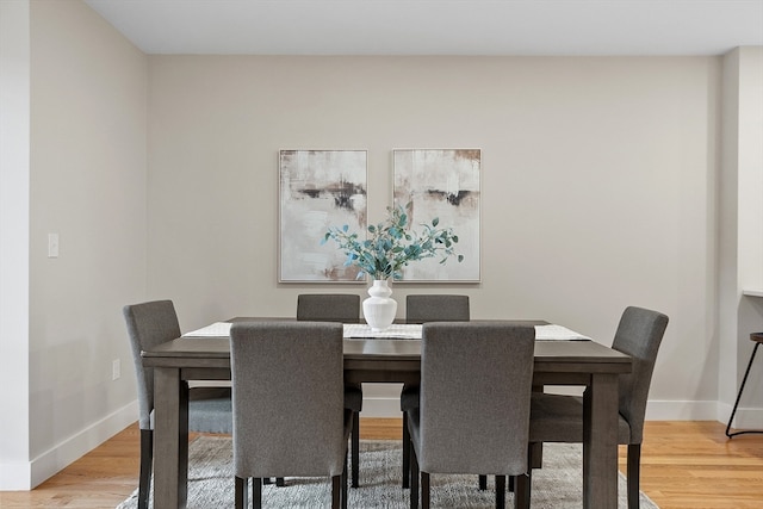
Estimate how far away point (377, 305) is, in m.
2.801
